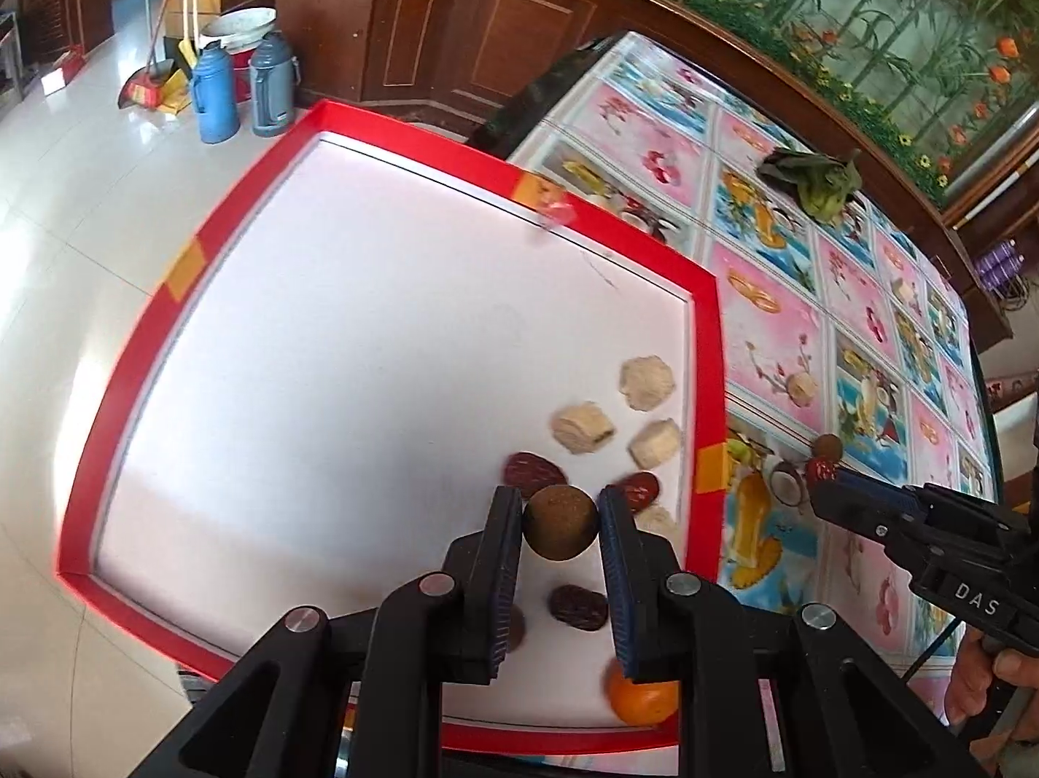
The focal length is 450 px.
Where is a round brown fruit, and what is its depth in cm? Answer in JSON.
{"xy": [562, 524], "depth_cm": 11.4}
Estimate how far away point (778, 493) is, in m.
0.250
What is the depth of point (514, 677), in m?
0.150
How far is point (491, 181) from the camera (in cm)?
22.9
